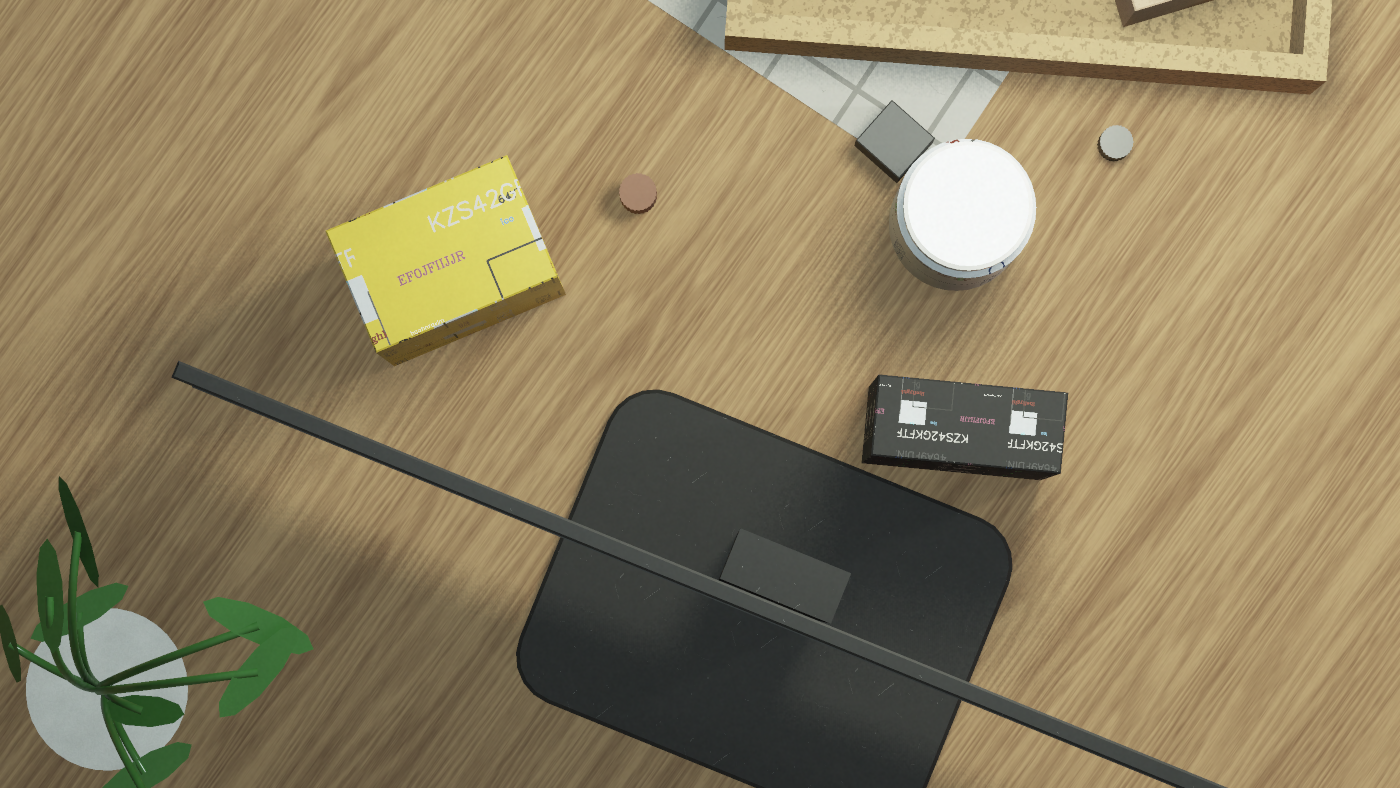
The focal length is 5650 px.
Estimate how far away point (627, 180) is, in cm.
286.0
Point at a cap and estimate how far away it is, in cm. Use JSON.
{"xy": [638, 193], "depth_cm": 285.9}
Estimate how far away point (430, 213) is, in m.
2.721
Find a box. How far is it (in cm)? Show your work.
Position in the image: (964, 427)
Opposite edges: (866, 418), (1063, 437)
Apparent span = sqrt((1063 - 866)^2 + (437 - 418)^2) = 198 px
Actual span: about 9.5 cm
Depth = focal length * actual span / apparent span = 5650 * 9.5 / 198 = 271.1 cm
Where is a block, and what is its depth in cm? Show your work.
Position in the image: (894, 141)
Opposite edges: (874, 163), (913, 119)
Apparent span = sqrt((913 - 874)^2 + (163 - 119)^2) = 59 px
Actual span: about 3.0 cm
Depth = focal length * actual span / apparent span = 5650 * 3.0 / 59 = 287.3 cm
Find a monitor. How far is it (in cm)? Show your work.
Position in the image: (729, 658)
Opposite edges: (635, 738), (761, 429)
Apparent span = sqrt((761 - 635)^2 + (738 - 429)^2) = 334 px
Actual span: about 16.9 cm
Depth = focal length * actual span / apparent span = 5650 * 16.9 / 334 = 285.9 cm
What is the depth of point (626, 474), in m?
2.872
